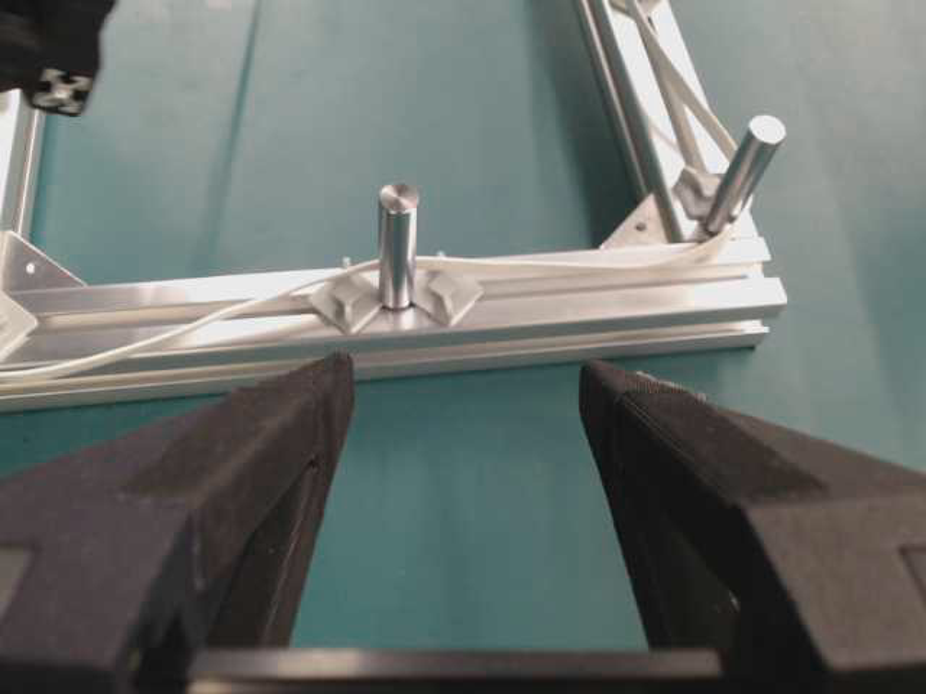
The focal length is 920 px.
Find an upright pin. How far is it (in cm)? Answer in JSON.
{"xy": [398, 243], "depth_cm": 28.7}
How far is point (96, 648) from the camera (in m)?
0.076
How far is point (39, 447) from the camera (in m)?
0.314
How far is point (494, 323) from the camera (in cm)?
31.9
